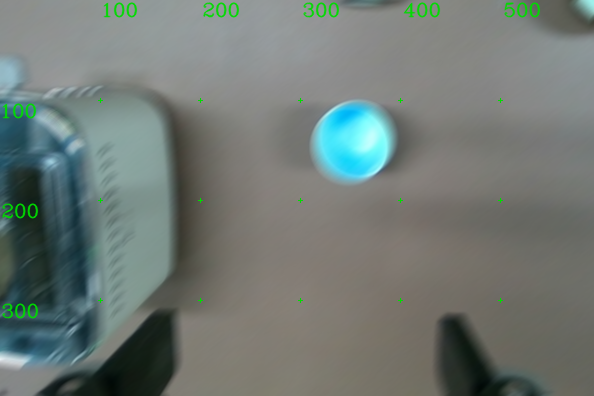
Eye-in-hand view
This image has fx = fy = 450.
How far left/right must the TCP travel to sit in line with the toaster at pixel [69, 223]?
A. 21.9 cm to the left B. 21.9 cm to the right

A.

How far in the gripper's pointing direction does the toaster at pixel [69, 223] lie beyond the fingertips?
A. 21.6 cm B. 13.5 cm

A.

